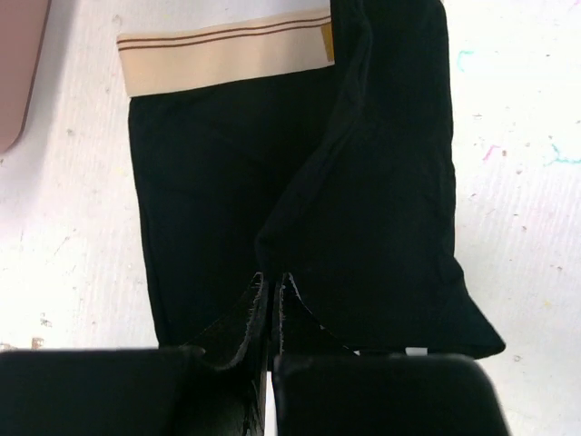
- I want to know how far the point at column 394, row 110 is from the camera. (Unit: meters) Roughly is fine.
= 0.22
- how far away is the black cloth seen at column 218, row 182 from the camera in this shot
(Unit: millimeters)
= 218
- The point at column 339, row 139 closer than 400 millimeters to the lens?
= yes
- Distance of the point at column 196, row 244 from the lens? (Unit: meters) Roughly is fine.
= 0.22
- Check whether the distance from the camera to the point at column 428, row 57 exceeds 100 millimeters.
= yes
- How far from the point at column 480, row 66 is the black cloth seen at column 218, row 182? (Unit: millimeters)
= 181
